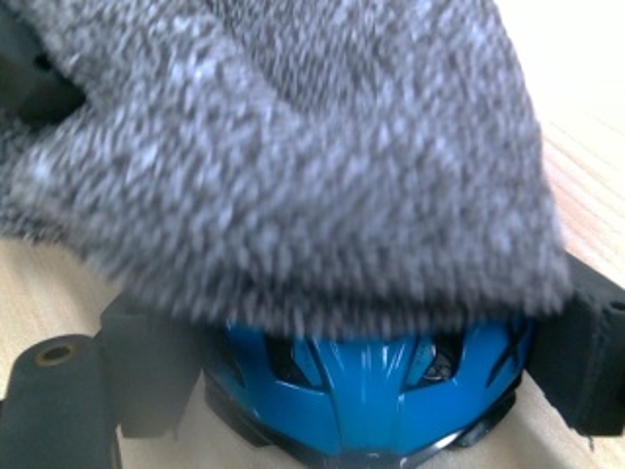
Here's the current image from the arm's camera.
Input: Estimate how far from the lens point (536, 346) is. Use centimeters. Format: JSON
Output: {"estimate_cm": 7.5}
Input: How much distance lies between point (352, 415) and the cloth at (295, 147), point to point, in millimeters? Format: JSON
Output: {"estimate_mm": 42}
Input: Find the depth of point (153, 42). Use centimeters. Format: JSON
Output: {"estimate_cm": 6.2}
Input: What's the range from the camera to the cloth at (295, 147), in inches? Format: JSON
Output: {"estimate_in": 2.3}
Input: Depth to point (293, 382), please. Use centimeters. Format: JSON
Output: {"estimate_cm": 6.9}
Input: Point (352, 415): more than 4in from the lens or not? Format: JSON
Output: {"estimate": false}
